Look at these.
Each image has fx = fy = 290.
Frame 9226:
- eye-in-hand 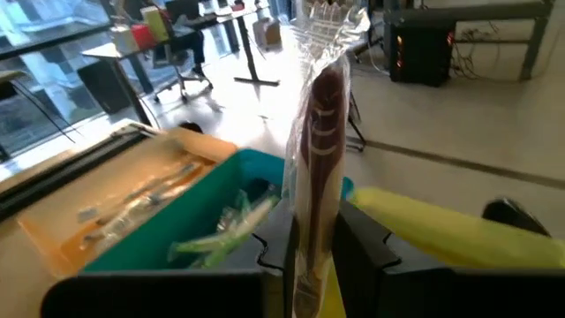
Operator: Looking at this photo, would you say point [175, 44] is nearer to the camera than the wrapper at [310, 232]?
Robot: nope
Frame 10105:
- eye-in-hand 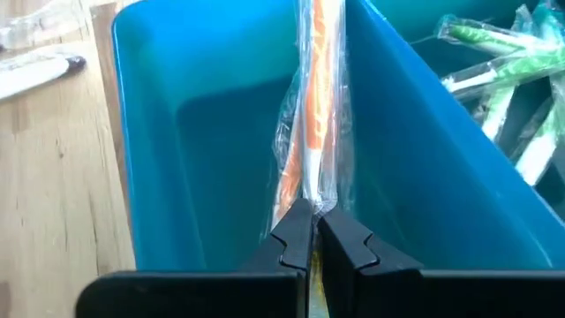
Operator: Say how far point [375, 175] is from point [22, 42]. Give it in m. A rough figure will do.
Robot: about 0.3 m
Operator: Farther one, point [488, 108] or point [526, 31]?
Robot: point [526, 31]
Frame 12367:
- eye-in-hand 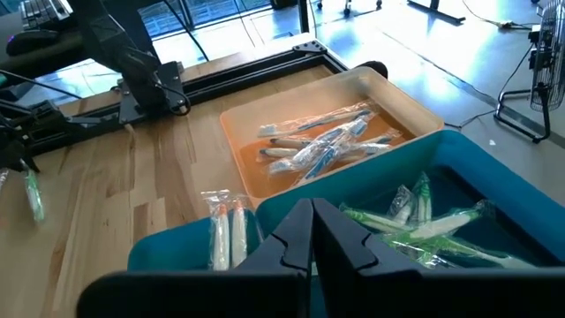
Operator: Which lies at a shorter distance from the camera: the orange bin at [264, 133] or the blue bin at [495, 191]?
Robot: the blue bin
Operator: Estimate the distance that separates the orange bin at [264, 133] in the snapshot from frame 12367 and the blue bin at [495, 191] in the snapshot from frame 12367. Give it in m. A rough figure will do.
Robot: about 0.3 m
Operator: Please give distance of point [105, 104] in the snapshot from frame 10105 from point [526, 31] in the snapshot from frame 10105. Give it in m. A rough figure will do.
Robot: about 0.3 m
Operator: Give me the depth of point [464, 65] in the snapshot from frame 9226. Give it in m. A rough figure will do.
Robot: about 2.7 m
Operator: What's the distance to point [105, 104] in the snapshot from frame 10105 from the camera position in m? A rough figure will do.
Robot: about 0.2 m
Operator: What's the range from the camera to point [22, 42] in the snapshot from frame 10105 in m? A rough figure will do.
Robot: about 0.2 m
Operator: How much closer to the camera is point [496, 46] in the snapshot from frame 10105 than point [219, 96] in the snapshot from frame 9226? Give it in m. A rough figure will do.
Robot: 2.9 m
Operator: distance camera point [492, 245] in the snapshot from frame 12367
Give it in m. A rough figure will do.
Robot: about 0.3 m
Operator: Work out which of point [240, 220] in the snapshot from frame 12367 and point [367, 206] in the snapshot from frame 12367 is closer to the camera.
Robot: point [240, 220] in the snapshot from frame 12367
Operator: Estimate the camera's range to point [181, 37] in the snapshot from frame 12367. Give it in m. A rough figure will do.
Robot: about 3.2 m
